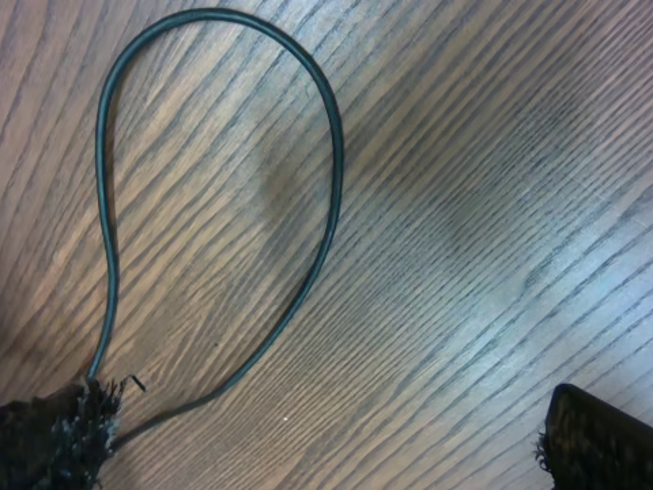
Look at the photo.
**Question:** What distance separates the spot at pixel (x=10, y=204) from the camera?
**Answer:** 206 millimetres.

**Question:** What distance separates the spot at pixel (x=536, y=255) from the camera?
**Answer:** 182 millimetres.

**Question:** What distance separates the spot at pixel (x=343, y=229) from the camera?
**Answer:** 189 millimetres.

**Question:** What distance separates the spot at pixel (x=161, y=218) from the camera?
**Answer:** 199 millimetres.

